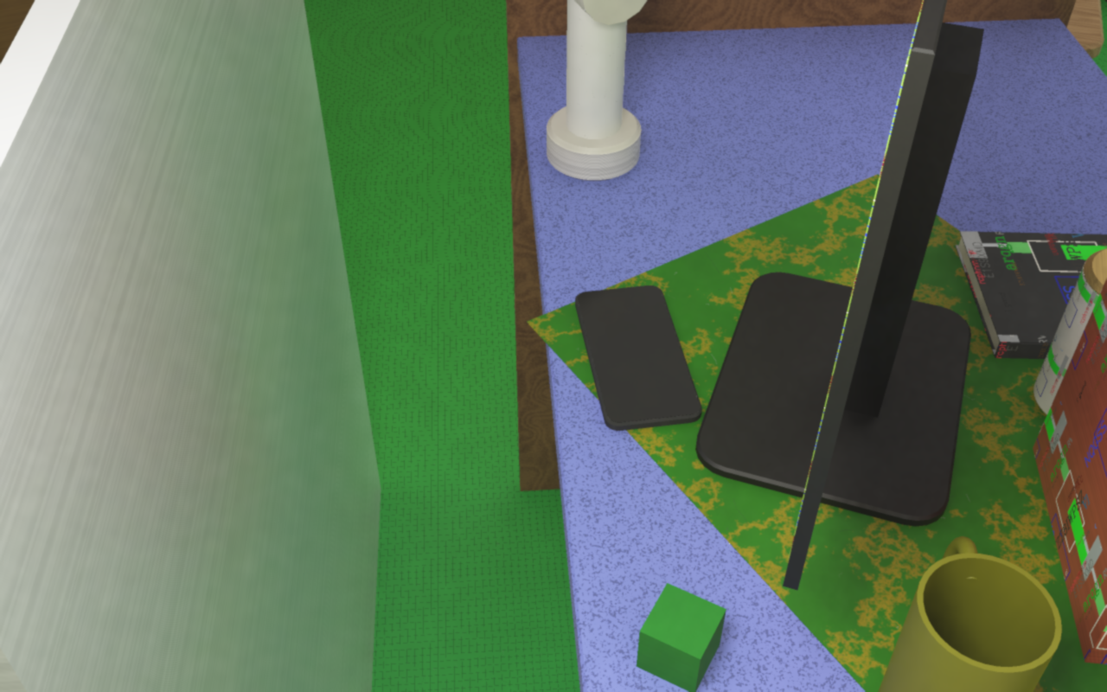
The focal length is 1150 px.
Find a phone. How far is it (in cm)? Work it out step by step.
Pixel: (636, 358)
Endpoints: (591, 369), (680, 346)
Span in the image = sqrt((680 - 591)^2 + (369 - 346)^2) = 92 px
Actual span: about 7.1 cm
Distance = focal length * actual span / span in the image = 1150 * 7.1 / 92 = 88.8 cm
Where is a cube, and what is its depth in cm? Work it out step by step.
Pixel: (680, 637)
Endpoints: (661, 677), (699, 596)
Span in the image = sqrt((699 - 661)^2 + (677 - 596)^2) = 89 px
Actual span: about 5.1 cm
Distance = focal length * actual span / span in the image = 1150 * 5.1 / 89 = 65.9 cm
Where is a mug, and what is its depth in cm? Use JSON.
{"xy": [975, 625], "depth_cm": 63.7}
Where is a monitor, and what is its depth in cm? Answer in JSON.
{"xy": [805, 328], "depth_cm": 87.3}
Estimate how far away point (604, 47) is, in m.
0.953
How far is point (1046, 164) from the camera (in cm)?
104.9
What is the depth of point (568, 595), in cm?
160.0
